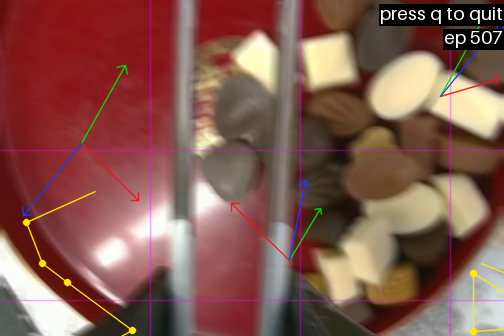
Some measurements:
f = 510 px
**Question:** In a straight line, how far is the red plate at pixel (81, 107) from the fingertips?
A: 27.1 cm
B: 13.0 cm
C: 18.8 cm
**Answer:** C

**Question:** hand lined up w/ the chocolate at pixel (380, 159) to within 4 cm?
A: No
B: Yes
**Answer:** A

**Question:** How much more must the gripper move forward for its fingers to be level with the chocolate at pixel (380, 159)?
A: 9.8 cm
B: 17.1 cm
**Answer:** A

